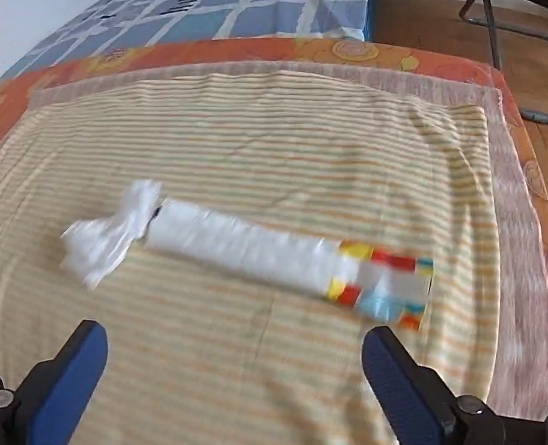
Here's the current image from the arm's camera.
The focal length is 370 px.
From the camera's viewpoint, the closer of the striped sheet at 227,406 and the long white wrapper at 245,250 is the striped sheet.
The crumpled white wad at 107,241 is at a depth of 242 millimetres.
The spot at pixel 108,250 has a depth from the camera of 242 millimetres.
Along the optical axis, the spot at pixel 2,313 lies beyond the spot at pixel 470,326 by 38 millimetres.
